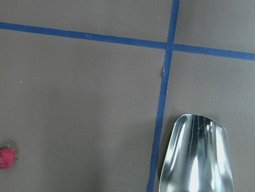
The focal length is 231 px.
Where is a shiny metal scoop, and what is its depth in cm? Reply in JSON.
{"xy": [195, 161], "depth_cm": 32.4}
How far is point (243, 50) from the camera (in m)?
0.336
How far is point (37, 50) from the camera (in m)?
0.350
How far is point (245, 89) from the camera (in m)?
0.336
